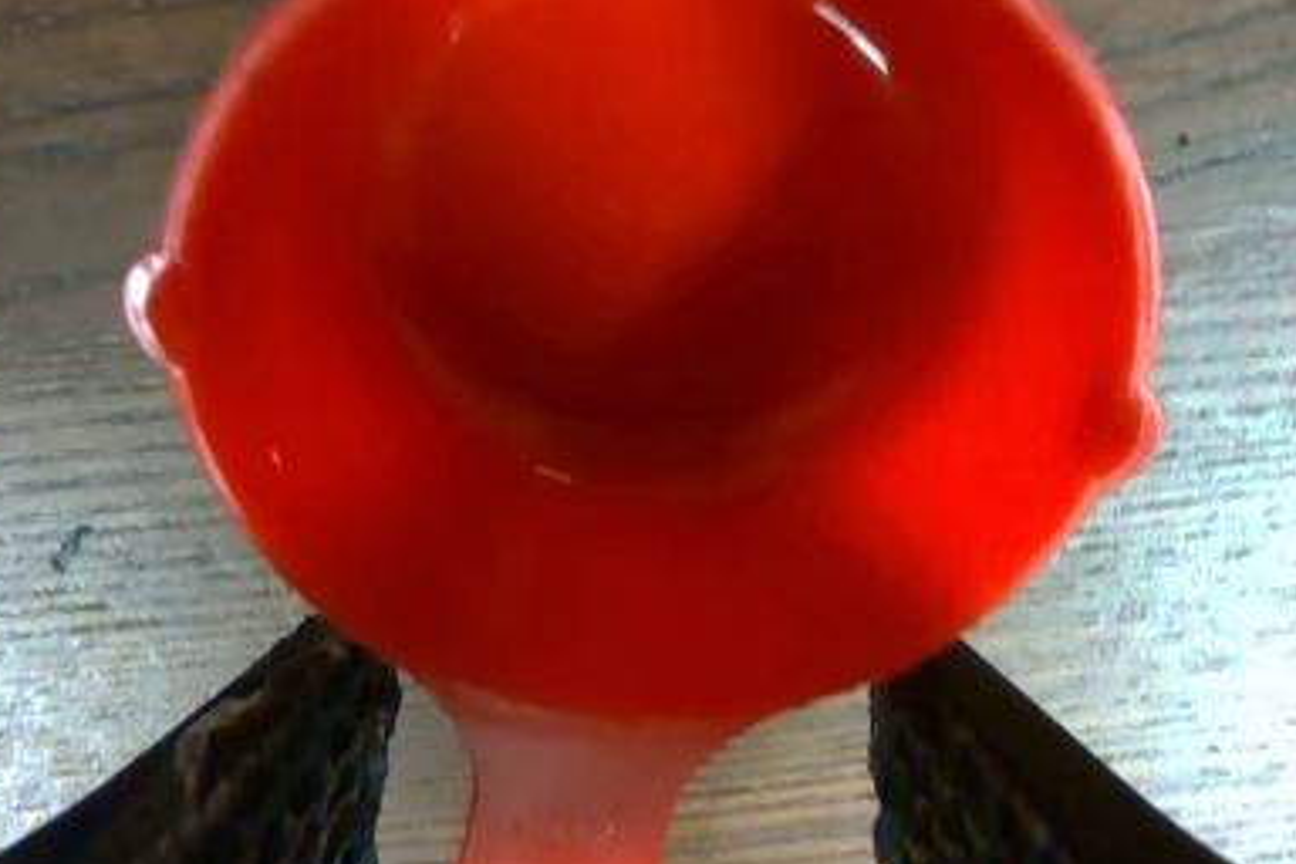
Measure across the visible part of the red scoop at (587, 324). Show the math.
Actual span ≈ 6.1 cm
Edge pixels: (239, 518), (1080, 51)
Span in the image = sqrt((1080 - 239)^2 + (518 - 51)^2) = 962 px
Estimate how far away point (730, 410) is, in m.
0.094
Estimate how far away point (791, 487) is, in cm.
9.0
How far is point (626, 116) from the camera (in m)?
0.086
